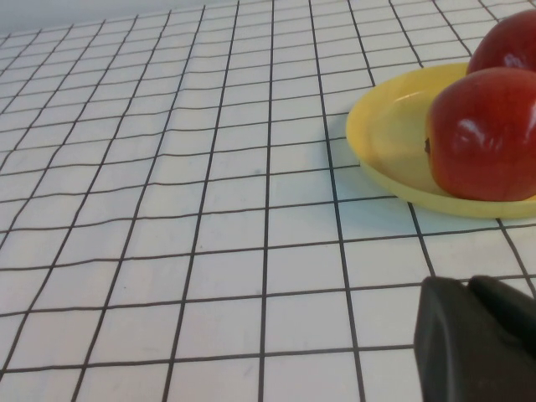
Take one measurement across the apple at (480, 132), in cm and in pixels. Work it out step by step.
Real span ≈ 7.4 cm
Edges: (480, 69), (480, 200)
Span in the image = 200 - 69 = 131 px
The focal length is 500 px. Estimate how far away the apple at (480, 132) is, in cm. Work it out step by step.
Depth = focal length · real span / span in the image = 500 · 7.4 / 131 = 28.2 cm
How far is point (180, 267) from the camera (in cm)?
32.1
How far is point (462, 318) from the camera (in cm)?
9.0
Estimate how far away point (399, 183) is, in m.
0.32
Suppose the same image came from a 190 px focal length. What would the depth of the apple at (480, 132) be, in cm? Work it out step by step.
Depth = focal length · real span / span in the image = 190 · 7.4 / 131 = 10.7 cm
